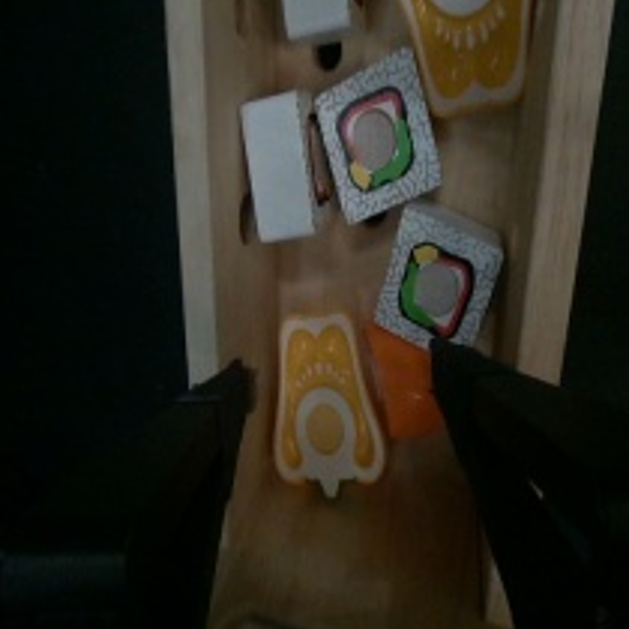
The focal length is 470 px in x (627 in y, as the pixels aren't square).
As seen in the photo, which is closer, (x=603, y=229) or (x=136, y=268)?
(x=603, y=229)

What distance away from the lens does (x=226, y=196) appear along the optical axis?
139 millimetres

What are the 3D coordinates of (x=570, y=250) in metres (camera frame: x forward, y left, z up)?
(0.109, -0.061, 0.012)

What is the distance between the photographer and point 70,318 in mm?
247

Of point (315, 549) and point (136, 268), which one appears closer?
point (315, 549)

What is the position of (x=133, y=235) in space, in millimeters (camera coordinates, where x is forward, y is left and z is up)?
(221, 85, 28)

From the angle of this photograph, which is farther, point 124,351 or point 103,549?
point 124,351

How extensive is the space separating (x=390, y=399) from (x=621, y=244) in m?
0.09

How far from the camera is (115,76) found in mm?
201

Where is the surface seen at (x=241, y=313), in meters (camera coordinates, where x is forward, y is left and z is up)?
(0.155, 0.024, 0.000)

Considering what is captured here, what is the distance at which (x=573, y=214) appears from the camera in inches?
4.21

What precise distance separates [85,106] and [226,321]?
0.12 meters

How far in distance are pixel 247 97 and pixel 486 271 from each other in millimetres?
86

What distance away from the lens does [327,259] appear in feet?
0.59

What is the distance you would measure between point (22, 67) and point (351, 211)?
0.17 m

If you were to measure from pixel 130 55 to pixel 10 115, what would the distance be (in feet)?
0.23

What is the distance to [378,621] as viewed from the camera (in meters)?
0.15

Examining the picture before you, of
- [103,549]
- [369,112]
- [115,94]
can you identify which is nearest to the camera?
[103,549]

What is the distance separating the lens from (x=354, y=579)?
157 millimetres

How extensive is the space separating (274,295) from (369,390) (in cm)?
4.6

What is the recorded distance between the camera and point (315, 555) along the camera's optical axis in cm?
16.3

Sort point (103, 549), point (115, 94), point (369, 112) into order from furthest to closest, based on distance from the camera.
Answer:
point (115, 94), point (369, 112), point (103, 549)

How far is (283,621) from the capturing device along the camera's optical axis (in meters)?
0.15
